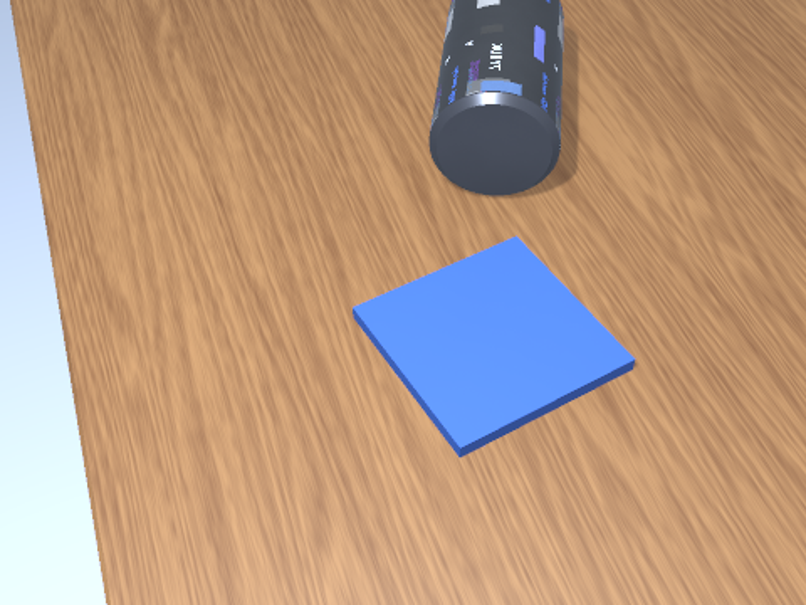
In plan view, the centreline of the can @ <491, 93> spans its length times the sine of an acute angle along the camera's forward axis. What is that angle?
83 degrees
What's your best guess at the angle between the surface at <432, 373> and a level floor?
0 degrees
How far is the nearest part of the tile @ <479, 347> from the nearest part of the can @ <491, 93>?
33 mm
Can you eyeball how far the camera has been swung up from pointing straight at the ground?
43 degrees
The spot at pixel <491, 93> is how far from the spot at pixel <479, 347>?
125 mm
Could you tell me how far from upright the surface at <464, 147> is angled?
0 degrees
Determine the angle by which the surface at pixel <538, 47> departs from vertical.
56 degrees
